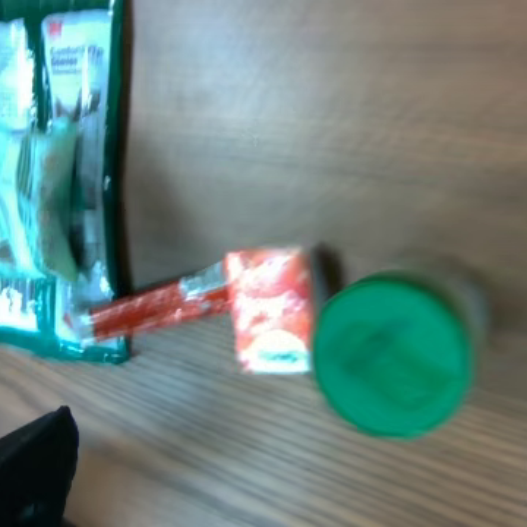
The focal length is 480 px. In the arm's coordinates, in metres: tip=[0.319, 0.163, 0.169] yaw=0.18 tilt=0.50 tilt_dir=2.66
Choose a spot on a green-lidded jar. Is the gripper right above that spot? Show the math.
Green-lidded jar: pixel (400, 338)
Going straight down, the gripper lands at: (405, 323)
Error right in the image ≈ -0.001 m
Error up in the image ≈ -0.006 m
Image right, in the arm's axes = (cos(yaw), sin(yaw)) = (cos(0.18), sin(0.18)) = (0.984, 0.179)
Image up, in the arm's axes = (-sin(yaw), cos(yaw)) = (-0.179, 0.984)
Move = error right × image right + error up × image up = -0.001 × (0.984, 0.179) + (-0.006) × (-0.179, 0.984) = (0.000, -0.006) m
Target = tip + move = (0.319, 0.163) + (0.000, -0.006) = (0.319, 0.157) m
Length of the move = √(0.000² + (-0.006)²) = 0.006 m
Lined up (within 0.02 m)? 0.006 < 0.02, so yes
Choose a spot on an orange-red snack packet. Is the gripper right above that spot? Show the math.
Orange-red snack packet: pixel (270, 273)
Going straight down, the gripper lands at: (405, 323)
Error right in the image ≈ -0.087 m
Error up in the image ≈ 0.006 m
Image right, in the arm's axes = (cos(yaw), sin(yaw)) = (cos(0.18), sin(0.18)) = (0.984, 0.179)
Image up, in the arm's axes = (-sin(yaw), cos(yaw)) = (-0.179, 0.984)
Move = error right × image right + error up × image up = -0.087 × (0.984, 0.179) + 0.006 × (-0.179, 0.984) = (-0.087, -0.010) m
Target = tip + move = (0.319, 0.163) + (-0.087, -0.010) = (0.232, 0.153) m
Length of the move = √((-0.087)² + (-0.010)²) = 0.088 m
Lined up (within 0.02 m)? 0.088 ≥ 0.02, so no
